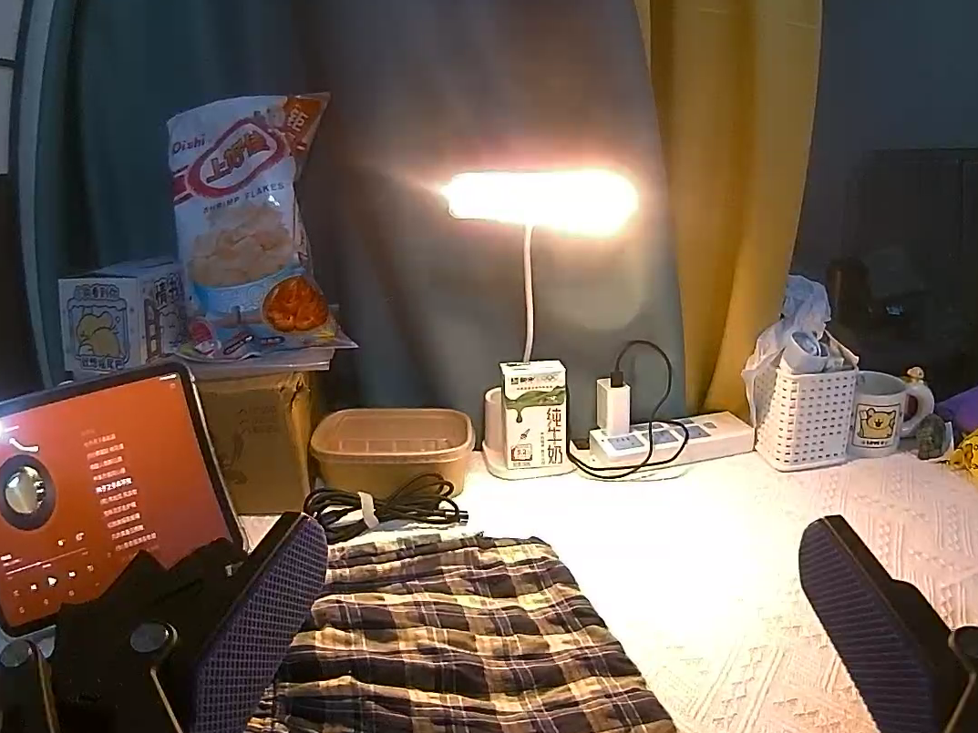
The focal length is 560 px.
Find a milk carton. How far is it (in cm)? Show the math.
Location: (536, 419)
Edge pixels: (533, 362), (536, 472)
Size in pixels = √((536 − 533)² + (472 − 362)²) = 110 px
True size ≈ 11.8 cm
Distance = focal length × true size / size in pixels = 560 × 11.8 / 110 = 60.1 cm
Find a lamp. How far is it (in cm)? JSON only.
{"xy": [540, 205], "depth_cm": 47.4}
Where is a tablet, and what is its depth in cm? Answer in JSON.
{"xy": [85, 487], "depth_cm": 30.6}
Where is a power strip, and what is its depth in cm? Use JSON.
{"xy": [667, 437], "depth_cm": 61.9}
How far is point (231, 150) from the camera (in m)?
0.49
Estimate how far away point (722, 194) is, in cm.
56.1
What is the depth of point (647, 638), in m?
0.35
